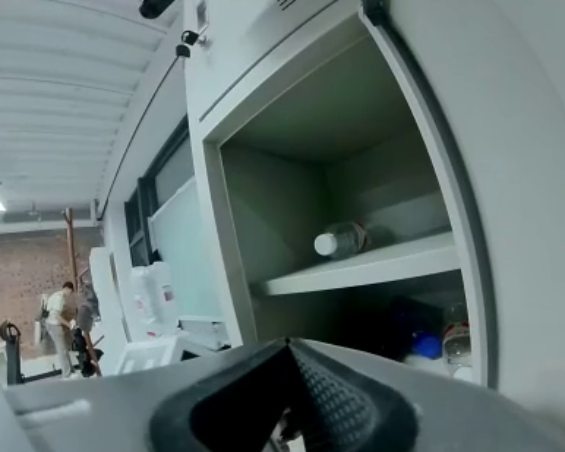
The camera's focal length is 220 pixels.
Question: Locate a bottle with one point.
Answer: (341, 243)

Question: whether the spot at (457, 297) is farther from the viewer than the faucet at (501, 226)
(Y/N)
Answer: This photo doesn't show any faucet.

